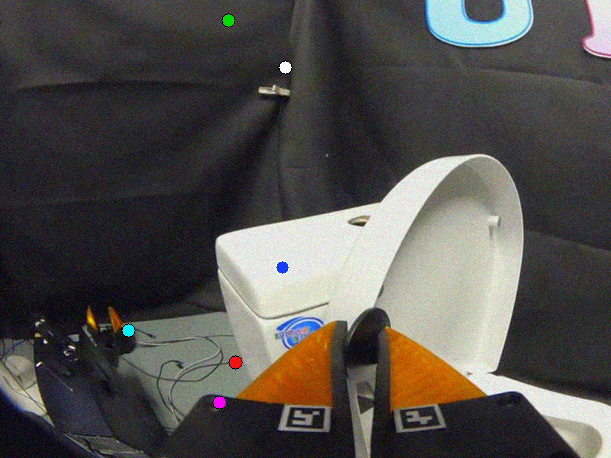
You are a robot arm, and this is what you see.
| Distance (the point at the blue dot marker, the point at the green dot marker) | 1068 millimetres |
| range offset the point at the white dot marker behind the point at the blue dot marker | 767 millimetres |
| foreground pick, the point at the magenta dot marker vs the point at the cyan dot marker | The point at the magenta dot marker |
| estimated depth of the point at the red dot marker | 916 millimetres |
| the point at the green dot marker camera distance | 802 millimetres |
